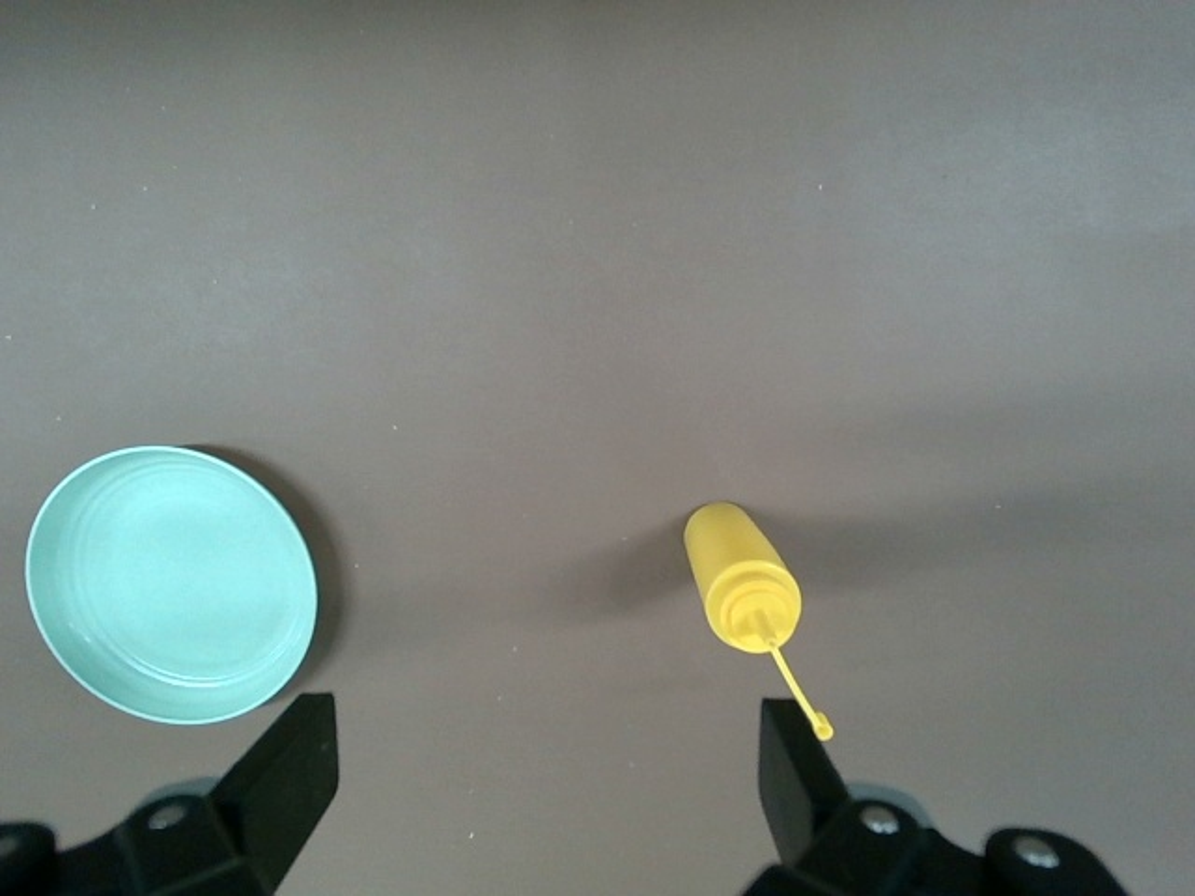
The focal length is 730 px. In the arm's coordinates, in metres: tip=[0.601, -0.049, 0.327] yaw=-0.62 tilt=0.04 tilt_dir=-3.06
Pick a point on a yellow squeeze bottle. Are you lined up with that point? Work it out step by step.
Yellow squeeze bottle: pixel (749, 588)
Going straight down, the gripper lands at: (597, 470)
Error right in the image: about 0.077 m
Error up in the image: about -0.034 m
Image right, in the arm's axes = (cos(yaw), sin(yaw)) = (cos(-0.62), sin(-0.62)) = (0.814, -0.581)
Image up, in the arm's axes = (-sin(yaw), cos(yaw)) = (0.581, 0.814)
Move = error right * image right + error up * image up = 0.077 * (0.814, -0.581) + (-0.034) * (0.581, 0.814) = (0.043, -0.072) m
Target = tip + move = (0.601, -0.049) + (0.043, -0.072) = (0.644, -0.121) m
Distance to move = sqrt(0.043^2 + (-0.072)^2) = 0.084 m
Lined up (within 0.02 m)? 0.084 >= 0.02, so no
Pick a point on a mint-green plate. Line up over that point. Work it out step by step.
Mint-green plate: pixel (172, 577)
Going straight down, the gripper lands at: (597, 470)
Error right in the image: about -0.299 m
Error up in the image: about -0.073 m
Image right, in the arm's axes = (cos(yaw), sin(yaw)) = (cos(-0.62), sin(-0.62)) = (0.814, -0.581)
Image up, in the arm's axes = (-sin(yaw), cos(yaw)) = (0.581, 0.814)
Move = error right * image right + error up * image up = -0.299 * (0.814, -0.581) + (-0.073) * (0.581, 0.814) = (-0.286, 0.114) m
Target = tip + move = (0.601, -0.049) + (-0.286, 0.114) = (0.315, 0.065) m
Distance to move = sqrt((-0.286)^2 + 0.114^2) = 0.308 m
Lined up already (within 0.02 m)? 0.308 >= 0.02, so no
